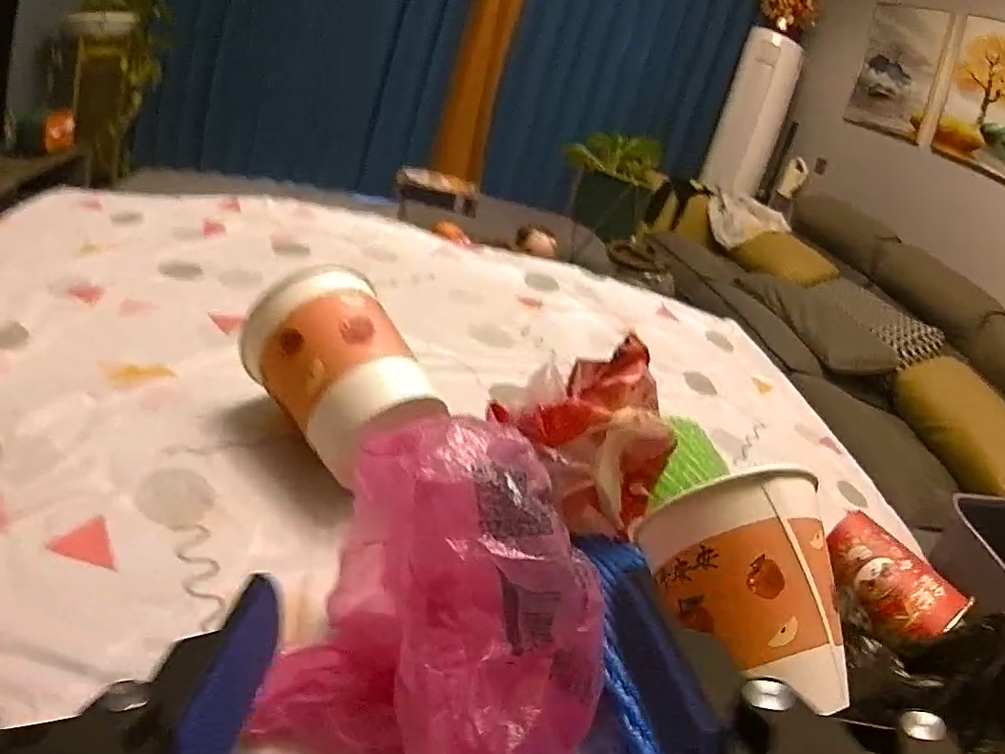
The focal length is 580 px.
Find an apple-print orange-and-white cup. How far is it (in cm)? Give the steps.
Pixel: (319, 343)
Opposite edges: (284, 408), (393, 323)
Size in pixels = √((393 - 284)² + (408 - 323)²) = 138 px
Physical size ≈ 5.7 cm
Distance = focal length × physical size / size in pixels = 580 × 5.7 / 138 = 24.0 cm
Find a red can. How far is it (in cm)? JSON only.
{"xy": [908, 601], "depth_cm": 18.7}
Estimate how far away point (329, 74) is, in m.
2.58
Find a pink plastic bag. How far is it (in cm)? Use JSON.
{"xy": [456, 665], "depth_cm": 12.5}
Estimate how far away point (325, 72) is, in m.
2.57
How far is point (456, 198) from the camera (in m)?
1.61
